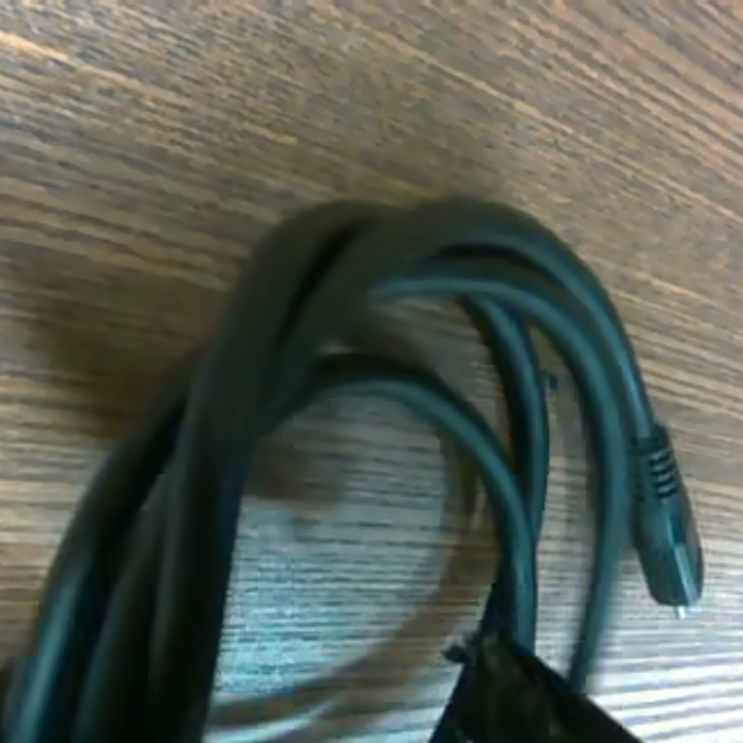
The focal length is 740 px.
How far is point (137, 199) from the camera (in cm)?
8.2
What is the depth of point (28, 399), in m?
0.084
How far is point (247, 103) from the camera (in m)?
0.083
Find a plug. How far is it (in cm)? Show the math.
Position in the image: (666, 534)
Opposite edges: (636, 529), (692, 515)
Size in pixels = sqrt((692 - 636)^2 + (529 - 515)^2) = 58 px
Physical size: about 1.1 cm
Depth = focal length * physical size / size in pixels = 740 * 1.1 / 58 = 14.0 cm
